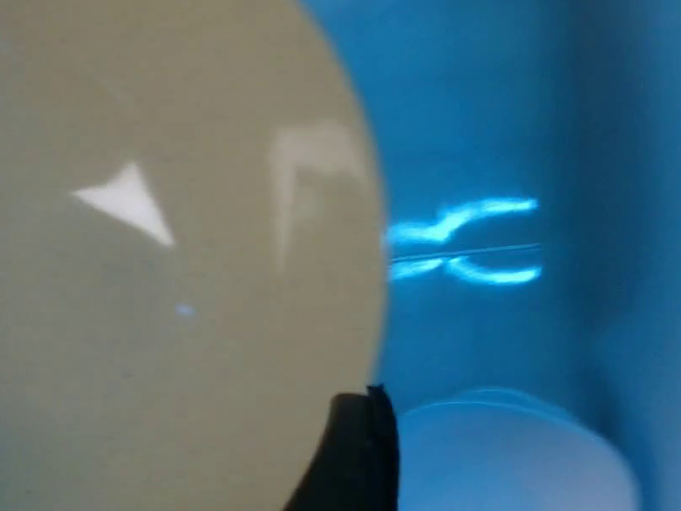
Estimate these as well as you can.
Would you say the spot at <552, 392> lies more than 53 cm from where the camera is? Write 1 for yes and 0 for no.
0
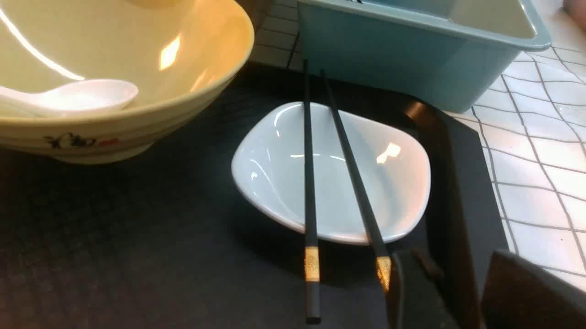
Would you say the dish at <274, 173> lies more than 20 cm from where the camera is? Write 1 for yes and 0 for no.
1
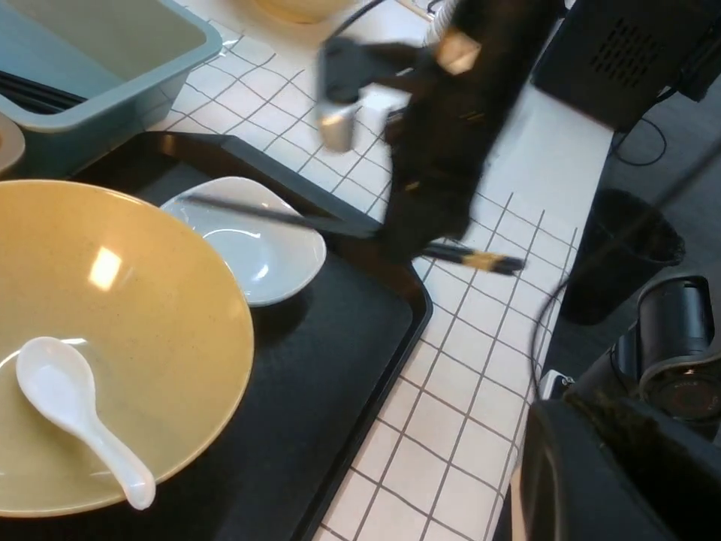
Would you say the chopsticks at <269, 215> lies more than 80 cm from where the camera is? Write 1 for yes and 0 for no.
0
